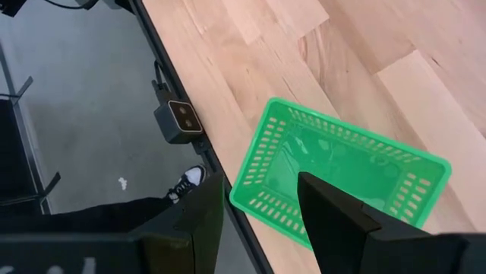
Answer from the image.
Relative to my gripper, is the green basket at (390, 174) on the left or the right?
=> right
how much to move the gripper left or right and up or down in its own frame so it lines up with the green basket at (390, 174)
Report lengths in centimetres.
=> right by 13.8, down by 6.2
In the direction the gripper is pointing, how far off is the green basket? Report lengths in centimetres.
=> 11.7
